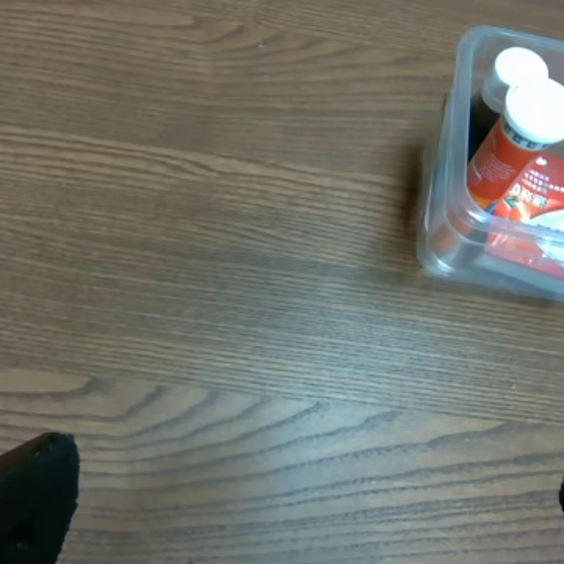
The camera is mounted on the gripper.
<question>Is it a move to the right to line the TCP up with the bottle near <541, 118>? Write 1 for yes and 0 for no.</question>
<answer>1</answer>
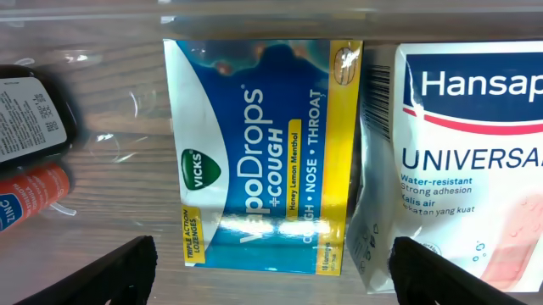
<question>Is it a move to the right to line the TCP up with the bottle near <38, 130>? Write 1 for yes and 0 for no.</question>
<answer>0</answer>
